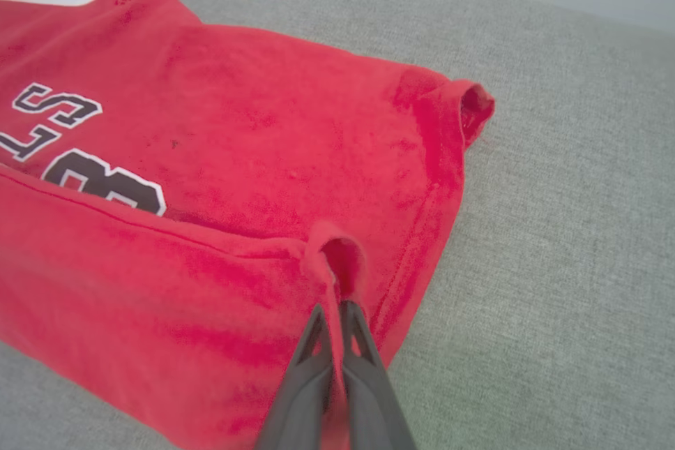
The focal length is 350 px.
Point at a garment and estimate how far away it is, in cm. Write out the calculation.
Position in the image: (274, 140)
Opposite edges: (104, 398), (210, 25)
Size in pixels = sqrt((210 - 104)^2 + (398 - 25)^2) = 388 px
Actual size: about 21.2 cm
Distance = focal length * actual size / size in pixels = 350 * 21.2 / 388 = 19.1 cm
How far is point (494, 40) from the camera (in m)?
0.23
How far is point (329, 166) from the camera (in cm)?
17.5
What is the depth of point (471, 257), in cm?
16.9
